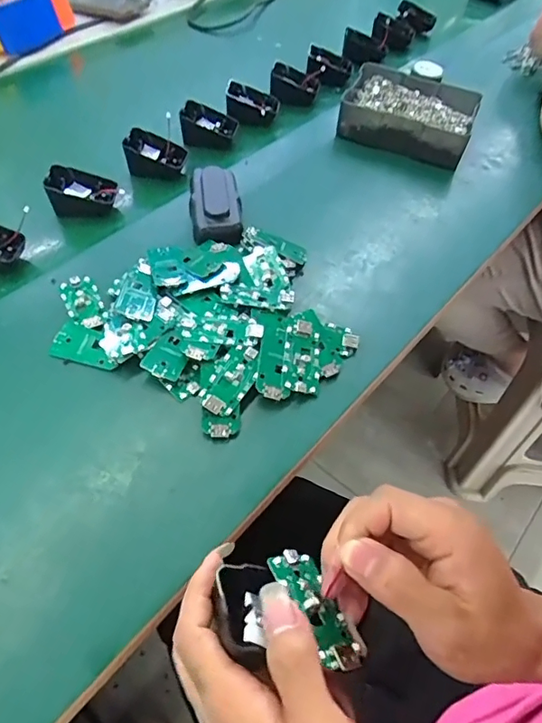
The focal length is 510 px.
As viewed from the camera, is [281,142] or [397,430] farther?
[397,430]

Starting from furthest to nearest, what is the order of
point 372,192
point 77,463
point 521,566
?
point 521,566 → point 372,192 → point 77,463

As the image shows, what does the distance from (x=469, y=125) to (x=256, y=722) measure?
0.682 m

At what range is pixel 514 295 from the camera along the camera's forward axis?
812 millimetres

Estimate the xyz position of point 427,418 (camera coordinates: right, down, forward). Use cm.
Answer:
(37.3, 13.7, 120.7)

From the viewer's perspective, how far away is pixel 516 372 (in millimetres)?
1016

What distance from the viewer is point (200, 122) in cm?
62.4

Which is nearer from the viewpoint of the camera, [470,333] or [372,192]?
[372,192]

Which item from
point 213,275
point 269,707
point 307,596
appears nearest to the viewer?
point 269,707

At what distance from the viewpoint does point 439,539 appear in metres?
0.240

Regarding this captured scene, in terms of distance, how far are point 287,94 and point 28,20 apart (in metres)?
0.418

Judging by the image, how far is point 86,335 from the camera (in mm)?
430

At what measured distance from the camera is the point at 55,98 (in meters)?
0.847

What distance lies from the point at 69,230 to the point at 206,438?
305 millimetres

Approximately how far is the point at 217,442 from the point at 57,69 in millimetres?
771

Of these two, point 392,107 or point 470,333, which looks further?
point 470,333

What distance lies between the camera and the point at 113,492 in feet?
1.177

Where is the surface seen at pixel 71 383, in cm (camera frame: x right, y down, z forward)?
(-16.2, 1.8, 41.1)

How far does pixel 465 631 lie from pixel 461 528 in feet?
0.147

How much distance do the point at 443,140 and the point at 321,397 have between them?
0.389m

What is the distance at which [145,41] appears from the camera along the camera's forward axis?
0.899 meters

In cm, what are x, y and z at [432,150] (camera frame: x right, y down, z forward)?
(19.8, -25.9, 62.3)

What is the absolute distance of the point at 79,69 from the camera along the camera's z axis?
2.849 ft
